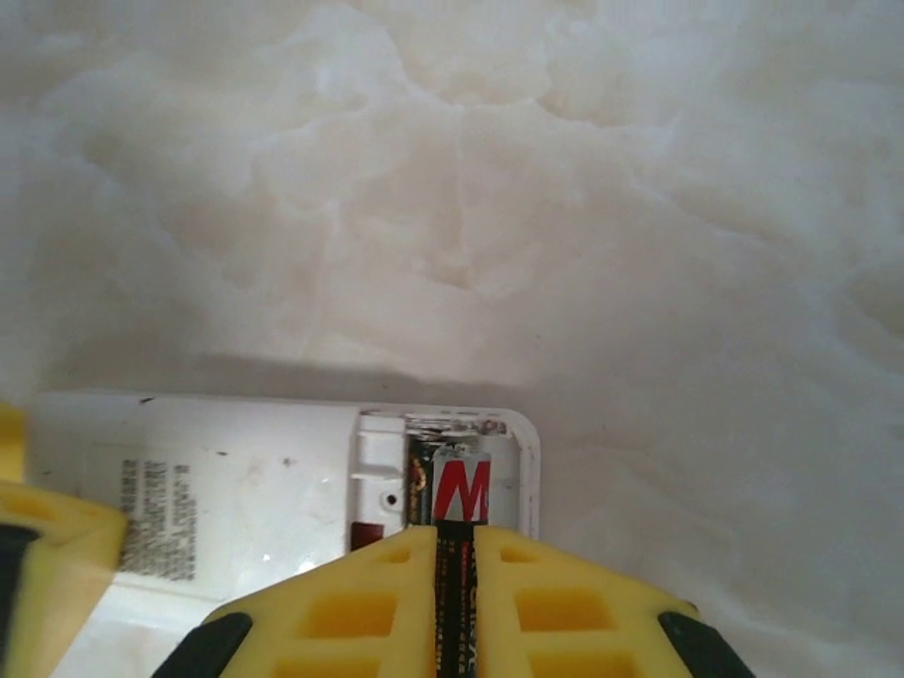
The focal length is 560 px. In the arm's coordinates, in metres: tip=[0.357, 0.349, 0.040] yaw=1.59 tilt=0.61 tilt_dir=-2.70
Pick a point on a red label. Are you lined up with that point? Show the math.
Red label: at (462, 493)
Where the gripper would land, going straight down: (489, 521)
Gap right in the image ≈ 0.000 m
Gap up in the image ≈ 0.010 m
Image right, in the arm's axes = (cos(yaw), sin(yaw)) = (cos(1.59), sin(1.59)) = (-0.019, 1.000)
Image up, in the arm's axes = (-sin(yaw), cos(yaw)) = (-1.000, -0.019)
Move = gap right × image right + gap up × image up = 0.000 × (-0.019, 1.000) + 0.010 × (-1.000, -0.019) = (-0.010, 0.000) m
Goal = tip + move = (0.357, 0.349) + (-0.010, 0.000) = (0.347, 0.349) m
Distance to move = √((-0.010)² + 0.000²) = 0.010 m
Lined up (within 0.02 m)? 0.010 < 0.02, so yes
